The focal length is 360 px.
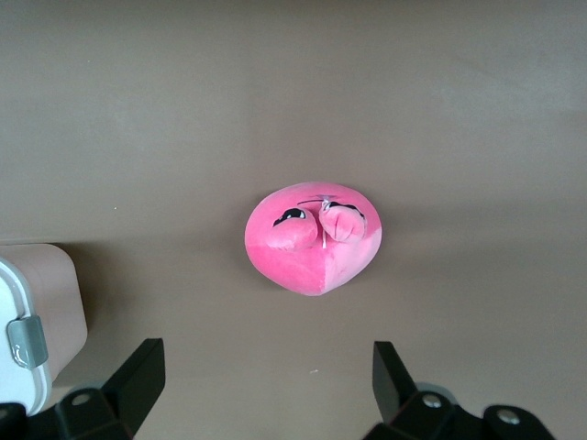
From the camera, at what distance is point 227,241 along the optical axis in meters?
0.570

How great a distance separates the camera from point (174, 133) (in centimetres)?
53.9

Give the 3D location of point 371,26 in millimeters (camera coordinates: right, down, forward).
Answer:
(107, -279, 503)

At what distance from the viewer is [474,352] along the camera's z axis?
59.5 cm

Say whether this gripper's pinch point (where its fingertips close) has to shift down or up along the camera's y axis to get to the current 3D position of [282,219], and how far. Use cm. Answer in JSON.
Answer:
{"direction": "up", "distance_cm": 6.2}

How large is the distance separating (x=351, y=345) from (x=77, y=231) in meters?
0.490

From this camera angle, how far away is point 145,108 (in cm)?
53.3

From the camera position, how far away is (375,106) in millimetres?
524

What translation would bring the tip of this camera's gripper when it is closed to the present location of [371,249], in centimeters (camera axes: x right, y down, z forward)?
(11.1, -2.2, 30.4)

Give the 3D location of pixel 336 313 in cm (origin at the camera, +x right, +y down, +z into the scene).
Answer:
(6.7, 15.4, 58.9)

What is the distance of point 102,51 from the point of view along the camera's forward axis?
0.518m

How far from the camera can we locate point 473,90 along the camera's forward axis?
515 mm

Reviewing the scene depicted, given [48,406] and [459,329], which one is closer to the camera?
[459,329]

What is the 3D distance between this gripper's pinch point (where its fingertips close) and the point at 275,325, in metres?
0.449

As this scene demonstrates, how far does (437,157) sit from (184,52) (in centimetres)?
40.7

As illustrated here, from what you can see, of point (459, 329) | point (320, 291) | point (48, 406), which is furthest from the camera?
point (48, 406)

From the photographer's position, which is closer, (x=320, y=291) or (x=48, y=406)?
(x=320, y=291)

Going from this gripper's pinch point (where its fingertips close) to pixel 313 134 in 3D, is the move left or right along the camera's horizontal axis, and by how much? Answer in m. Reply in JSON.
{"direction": "right", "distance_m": 0.037}

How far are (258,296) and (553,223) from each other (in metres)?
0.482

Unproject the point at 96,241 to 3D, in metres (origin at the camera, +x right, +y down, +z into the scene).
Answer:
(-0.325, 0.033, 0.576)

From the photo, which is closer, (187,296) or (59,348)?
(59,348)

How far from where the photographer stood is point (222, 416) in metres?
0.633

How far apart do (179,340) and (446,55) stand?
2.024 feet

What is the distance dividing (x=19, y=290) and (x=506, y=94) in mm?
706

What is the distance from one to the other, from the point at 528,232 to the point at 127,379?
608 millimetres

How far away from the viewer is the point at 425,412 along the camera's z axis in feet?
0.329

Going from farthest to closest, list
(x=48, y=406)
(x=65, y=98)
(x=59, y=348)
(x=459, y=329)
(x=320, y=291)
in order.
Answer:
(x=48, y=406) > (x=459, y=329) > (x=65, y=98) > (x=59, y=348) > (x=320, y=291)
